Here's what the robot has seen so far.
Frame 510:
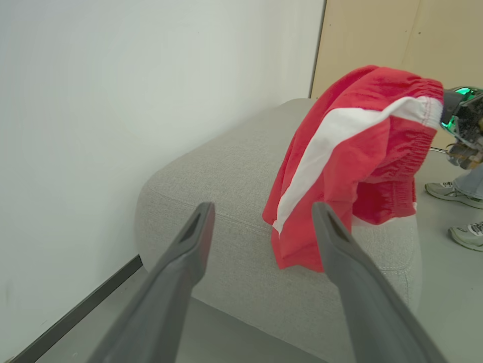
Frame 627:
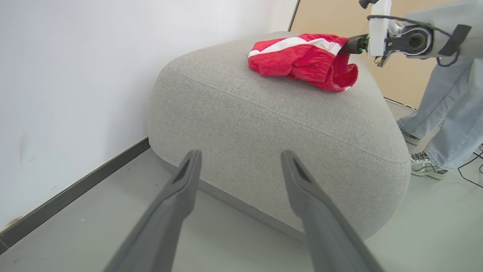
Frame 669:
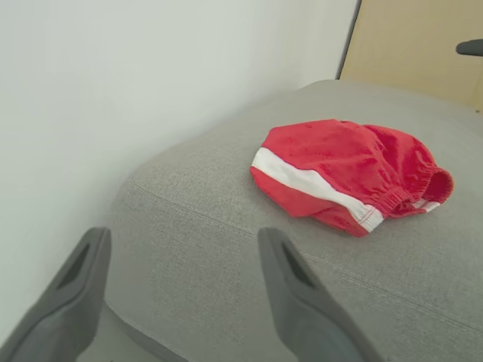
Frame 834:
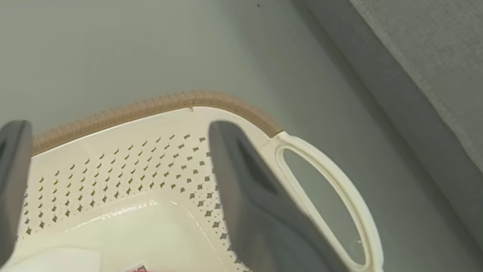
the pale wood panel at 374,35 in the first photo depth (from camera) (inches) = 51.5
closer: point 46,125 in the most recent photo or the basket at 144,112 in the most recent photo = basket at 144,112 in the most recent photo
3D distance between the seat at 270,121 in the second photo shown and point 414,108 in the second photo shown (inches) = 70.1
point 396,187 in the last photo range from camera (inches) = 22.7
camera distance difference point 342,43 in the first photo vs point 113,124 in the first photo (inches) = 34.2
